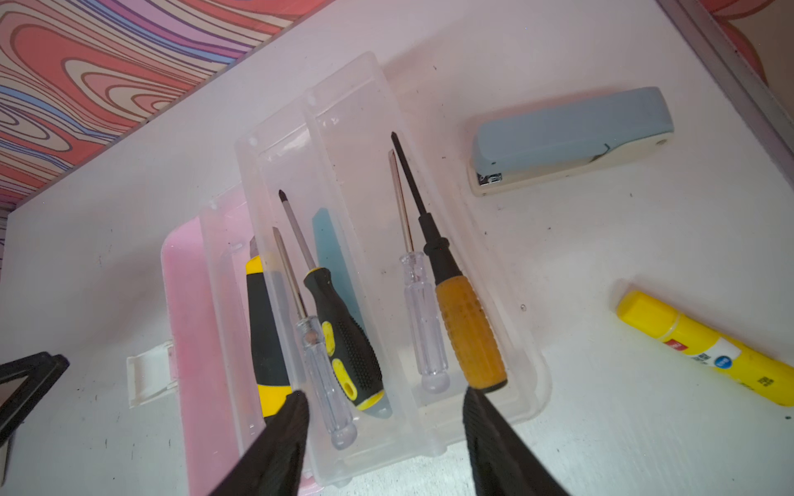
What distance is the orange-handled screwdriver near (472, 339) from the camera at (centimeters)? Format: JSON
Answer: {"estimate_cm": 14.2}
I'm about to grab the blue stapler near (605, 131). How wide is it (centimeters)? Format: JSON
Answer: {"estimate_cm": 6.2}
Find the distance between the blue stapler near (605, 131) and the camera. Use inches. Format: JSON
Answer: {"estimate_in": 8.4}
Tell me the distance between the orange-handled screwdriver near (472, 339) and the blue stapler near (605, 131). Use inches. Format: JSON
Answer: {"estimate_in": 7.6}
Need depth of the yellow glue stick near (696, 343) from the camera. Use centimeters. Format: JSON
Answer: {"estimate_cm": 19.2}
